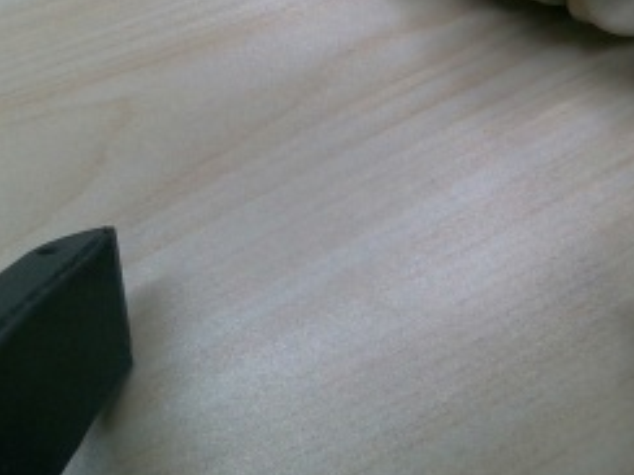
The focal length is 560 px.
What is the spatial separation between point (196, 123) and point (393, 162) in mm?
43

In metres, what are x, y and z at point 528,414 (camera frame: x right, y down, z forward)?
(0.036, 0.030, 0.095)

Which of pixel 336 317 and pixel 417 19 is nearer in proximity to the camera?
pixel 336 317

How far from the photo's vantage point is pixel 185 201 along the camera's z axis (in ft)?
0.369

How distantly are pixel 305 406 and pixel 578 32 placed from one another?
0.106 metres

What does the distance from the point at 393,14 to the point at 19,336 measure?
0.354 ft

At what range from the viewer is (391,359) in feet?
0.325

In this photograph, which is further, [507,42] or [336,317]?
[507,42]

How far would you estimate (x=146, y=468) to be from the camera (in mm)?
93

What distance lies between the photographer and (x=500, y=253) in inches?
4.21

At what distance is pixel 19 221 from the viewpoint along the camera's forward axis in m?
0.111

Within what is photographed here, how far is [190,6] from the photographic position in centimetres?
13.4

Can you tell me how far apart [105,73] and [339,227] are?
0.064 metres

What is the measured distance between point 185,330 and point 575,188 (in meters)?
0.081

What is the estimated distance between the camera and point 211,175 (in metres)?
0.115

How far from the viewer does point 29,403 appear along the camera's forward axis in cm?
6.5

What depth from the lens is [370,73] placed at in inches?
4.93

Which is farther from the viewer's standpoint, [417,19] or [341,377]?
[417,19]

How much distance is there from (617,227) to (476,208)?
0.028 metres

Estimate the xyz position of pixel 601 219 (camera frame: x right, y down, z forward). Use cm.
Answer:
(5.7, -0.4, 11.0)

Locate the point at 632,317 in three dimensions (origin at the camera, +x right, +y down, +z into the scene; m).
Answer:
(0.058, 0.015, 0.101)
